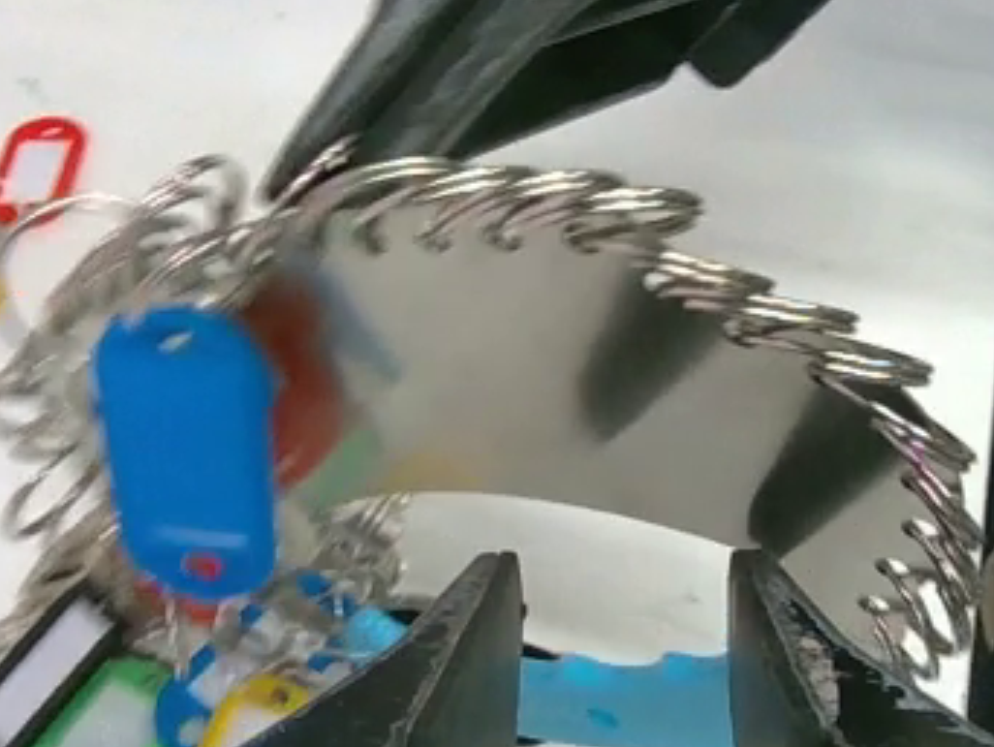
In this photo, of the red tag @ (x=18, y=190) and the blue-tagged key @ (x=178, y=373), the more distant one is the red tag.
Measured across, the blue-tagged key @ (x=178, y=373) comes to 2 centimeters.
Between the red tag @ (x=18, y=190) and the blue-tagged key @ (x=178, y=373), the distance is 24 centimeters.
